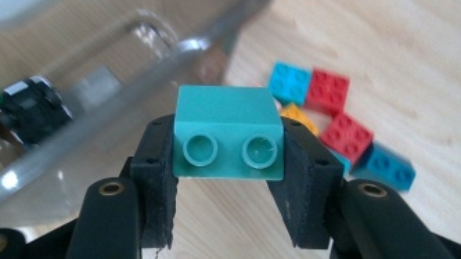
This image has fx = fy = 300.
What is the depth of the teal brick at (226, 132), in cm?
9.2
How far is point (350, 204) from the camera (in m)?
0.067
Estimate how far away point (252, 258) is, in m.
0.223
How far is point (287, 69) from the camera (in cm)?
25.6
